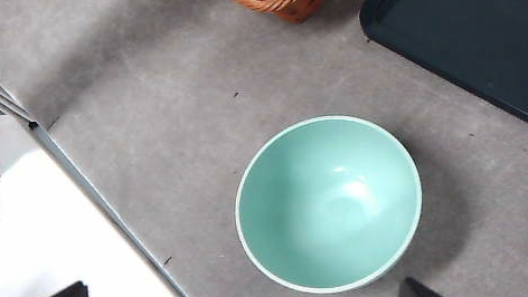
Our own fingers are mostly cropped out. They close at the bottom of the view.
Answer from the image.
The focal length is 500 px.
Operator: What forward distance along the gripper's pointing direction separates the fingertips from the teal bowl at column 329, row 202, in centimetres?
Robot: 23
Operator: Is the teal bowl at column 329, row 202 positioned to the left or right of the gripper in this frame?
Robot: right
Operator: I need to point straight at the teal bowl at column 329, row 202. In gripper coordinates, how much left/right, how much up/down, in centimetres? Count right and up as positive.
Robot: [6, -8]
